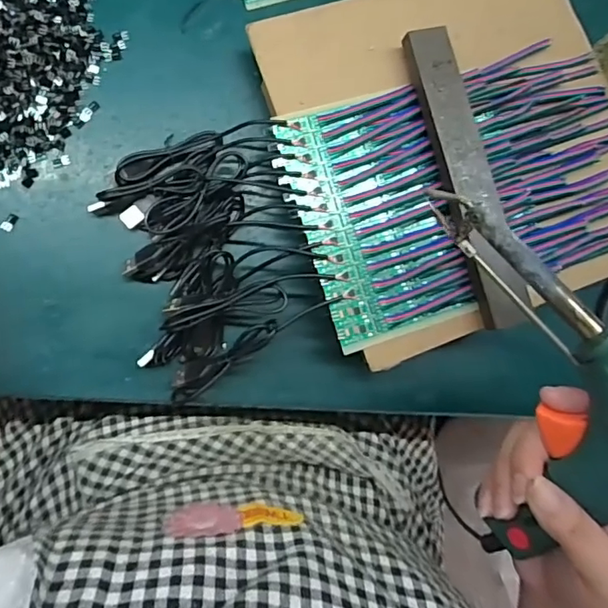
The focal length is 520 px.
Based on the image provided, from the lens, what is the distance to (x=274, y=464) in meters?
0.401

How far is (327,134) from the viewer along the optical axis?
13.88 inches

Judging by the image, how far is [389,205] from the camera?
358 millimetres

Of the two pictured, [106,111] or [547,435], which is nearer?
[547,435]

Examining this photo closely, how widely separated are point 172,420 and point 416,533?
0.708 feet

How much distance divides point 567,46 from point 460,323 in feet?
0.770

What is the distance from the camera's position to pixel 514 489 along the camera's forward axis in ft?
1.041

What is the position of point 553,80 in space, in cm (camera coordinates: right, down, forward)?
(18.6, -16.9, 37.4)

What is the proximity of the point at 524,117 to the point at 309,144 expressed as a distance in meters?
0.160

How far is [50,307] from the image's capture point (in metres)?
0.352

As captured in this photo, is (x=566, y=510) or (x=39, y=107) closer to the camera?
(x=566, y=510)

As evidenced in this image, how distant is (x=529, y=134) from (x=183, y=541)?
33.9 centimetres

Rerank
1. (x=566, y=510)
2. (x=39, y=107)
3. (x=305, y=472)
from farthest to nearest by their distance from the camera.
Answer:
1. (x=305, y=472)
2. (x=39, y=107)
3. (x=566, y=510)

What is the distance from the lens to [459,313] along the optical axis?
359 mm

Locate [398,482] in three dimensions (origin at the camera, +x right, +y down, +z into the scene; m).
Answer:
(0.074, 0.135, 0.463)

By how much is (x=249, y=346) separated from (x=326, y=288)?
0.205 feet

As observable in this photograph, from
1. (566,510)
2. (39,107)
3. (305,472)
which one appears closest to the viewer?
(566,510)

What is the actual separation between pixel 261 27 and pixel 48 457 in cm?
36.0

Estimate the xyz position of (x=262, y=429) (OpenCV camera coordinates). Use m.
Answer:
(-0.033, 0.087, 0.417)

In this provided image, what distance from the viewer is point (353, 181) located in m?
0.355

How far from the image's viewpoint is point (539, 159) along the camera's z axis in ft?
1.250

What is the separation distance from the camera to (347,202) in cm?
35.5

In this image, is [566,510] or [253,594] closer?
[253,594]
